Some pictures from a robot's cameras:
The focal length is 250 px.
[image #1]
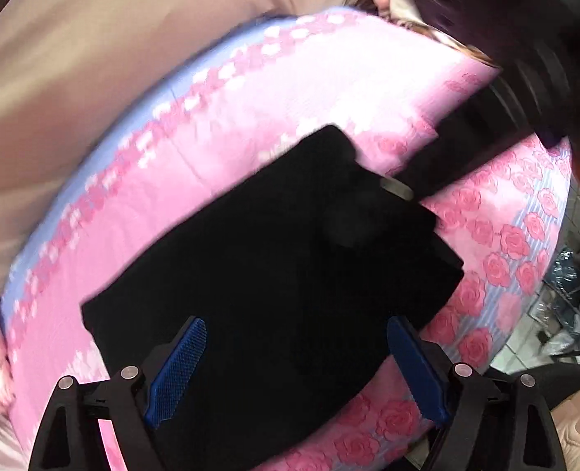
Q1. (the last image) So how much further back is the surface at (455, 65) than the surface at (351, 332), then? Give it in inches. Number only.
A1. 4.8

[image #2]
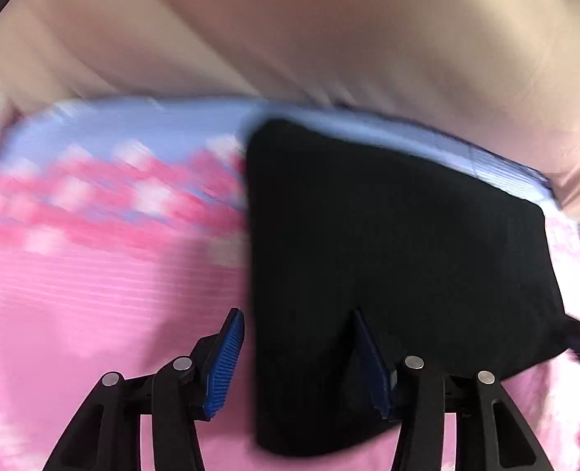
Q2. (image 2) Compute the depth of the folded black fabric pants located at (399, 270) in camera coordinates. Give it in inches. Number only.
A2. 6.4

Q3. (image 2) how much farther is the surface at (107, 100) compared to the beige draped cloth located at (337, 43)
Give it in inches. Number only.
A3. 3.3

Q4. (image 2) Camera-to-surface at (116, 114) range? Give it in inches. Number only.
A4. 10.2

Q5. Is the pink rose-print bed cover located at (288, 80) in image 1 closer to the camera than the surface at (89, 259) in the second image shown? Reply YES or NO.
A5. NO

